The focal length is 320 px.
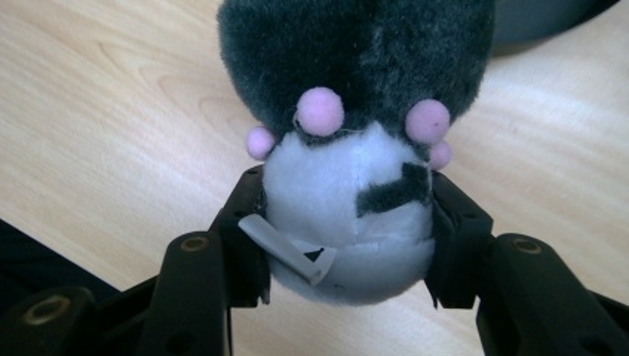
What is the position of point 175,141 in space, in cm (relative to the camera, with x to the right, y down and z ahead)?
(-8.8, -2.3, 20.5)

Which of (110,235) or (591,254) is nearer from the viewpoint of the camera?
(591,254)

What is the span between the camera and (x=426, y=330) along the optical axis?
19.9 cm

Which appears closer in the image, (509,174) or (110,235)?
(509,174)

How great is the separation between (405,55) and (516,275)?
48 mm

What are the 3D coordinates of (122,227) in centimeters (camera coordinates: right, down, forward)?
(-12.8, 3.3, 21.4)

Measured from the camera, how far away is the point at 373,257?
0.244 ft

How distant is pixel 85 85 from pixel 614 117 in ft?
1.048

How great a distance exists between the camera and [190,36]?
19.9cm

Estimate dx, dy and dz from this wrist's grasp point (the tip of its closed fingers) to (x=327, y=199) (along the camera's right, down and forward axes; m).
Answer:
(-0.006, -0.002, -0.039)

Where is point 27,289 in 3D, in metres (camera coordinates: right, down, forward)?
(-0.199, 0.078, 0.223)

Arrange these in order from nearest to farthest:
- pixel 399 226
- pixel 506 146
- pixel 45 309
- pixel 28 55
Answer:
pixel 45 309
pixel 399 226
pixel 506 146
pixel 28 55

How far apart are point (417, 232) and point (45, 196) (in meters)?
0.250

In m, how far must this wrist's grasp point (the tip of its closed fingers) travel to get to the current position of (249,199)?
0.037

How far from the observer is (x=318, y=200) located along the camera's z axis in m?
0.074

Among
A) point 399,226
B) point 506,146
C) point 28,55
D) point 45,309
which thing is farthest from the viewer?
point 28,55

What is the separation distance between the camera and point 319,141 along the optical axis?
0.240 feet

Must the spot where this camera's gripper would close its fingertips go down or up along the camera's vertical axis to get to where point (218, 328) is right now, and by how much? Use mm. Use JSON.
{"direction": "down", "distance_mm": 17}

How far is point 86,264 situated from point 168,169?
0.089 meters

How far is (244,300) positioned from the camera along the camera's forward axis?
0.082 metres

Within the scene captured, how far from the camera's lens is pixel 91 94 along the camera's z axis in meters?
0.208

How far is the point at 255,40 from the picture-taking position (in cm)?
7.1

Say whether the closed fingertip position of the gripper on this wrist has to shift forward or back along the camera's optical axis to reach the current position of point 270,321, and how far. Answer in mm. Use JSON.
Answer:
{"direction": "forward", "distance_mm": 96}

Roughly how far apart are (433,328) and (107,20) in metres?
0.283

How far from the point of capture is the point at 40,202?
218 mm

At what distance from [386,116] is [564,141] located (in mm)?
169
